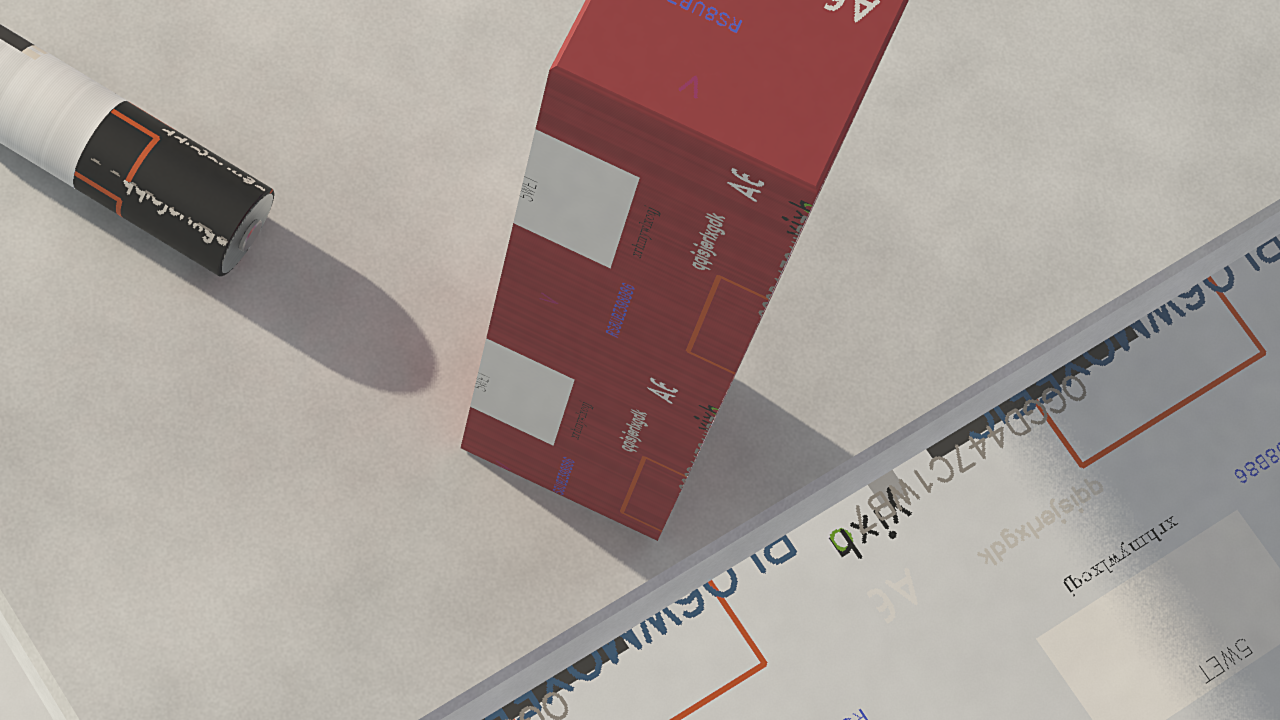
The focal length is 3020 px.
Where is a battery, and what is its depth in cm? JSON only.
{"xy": [127, 158], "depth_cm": 60.9}
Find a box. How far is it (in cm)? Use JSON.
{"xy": [659, 233], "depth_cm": 48.9}
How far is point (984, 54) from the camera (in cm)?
66.7
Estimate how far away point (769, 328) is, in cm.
63.7
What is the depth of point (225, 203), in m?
0.608
